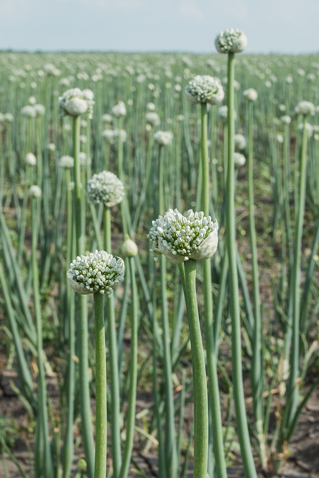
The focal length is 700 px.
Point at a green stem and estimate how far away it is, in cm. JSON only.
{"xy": [257, 299], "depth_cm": 118.8}
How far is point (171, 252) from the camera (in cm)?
63.1
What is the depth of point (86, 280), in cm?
67.4
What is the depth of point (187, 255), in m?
0.636
